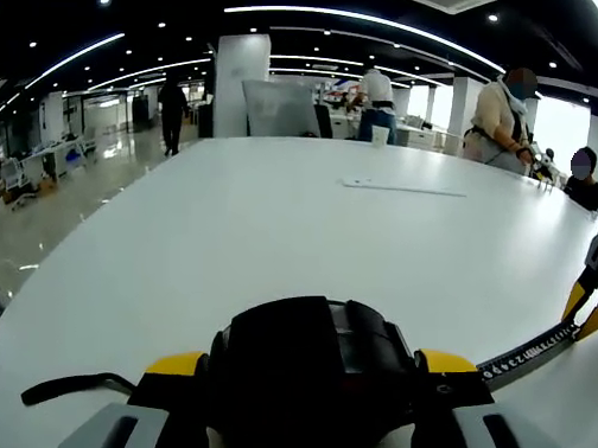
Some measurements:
Pixel (266, 192) sits 43 cm from the camera.
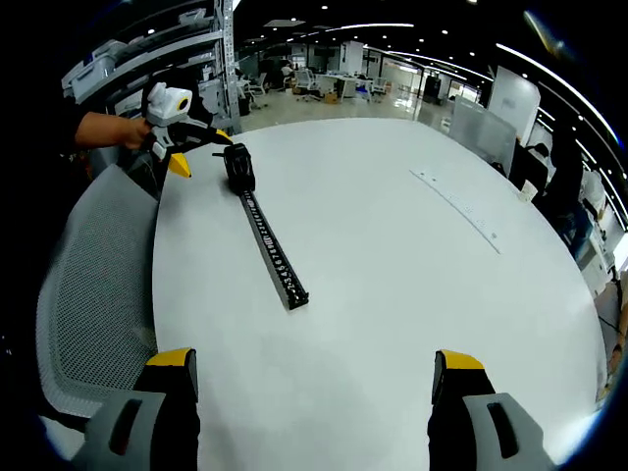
Pixel (254, 188) sits 36 cm from the camera.
